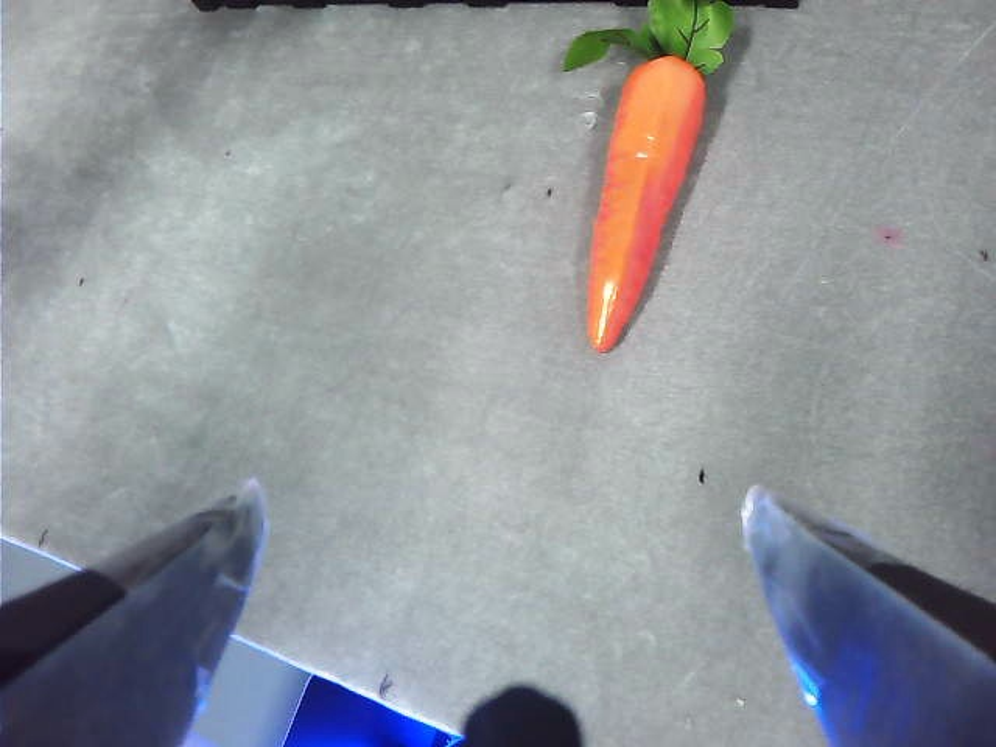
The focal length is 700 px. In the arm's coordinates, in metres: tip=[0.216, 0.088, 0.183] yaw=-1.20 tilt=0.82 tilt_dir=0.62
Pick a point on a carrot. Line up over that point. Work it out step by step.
Carrot: pixel (662, 101)
Going straight down, the gripper lands at: (614, 603)
Error right in the picture ≈ 0.038 m
Error up in the picture ≈ 0.211 m
Picture right, in the arm's axes = (cos(yaw), sin(yaw)) = (cos(-1.20), sin(-1.20)) = (0.362, -0.932)
Picture up, in the arm's axes = (-sin(yaw), cos(yaw)) = (0.932, 0.362)
Move = error right · picture right + error up · picture up = 0.038 · (0.362, -0.932) + 0.211 · (0.932, 0.362) = (0.210, 0.041) m
Target = tip + move = (0.216, 0.088) + (0.210, 0.041) = (0.426, 0.129) m
Length of the move = √(0.210² + 0.041²) = 0.214 m
Lined up before the move (within 0.02 m)? 0.214 ≥ 0.02, so no
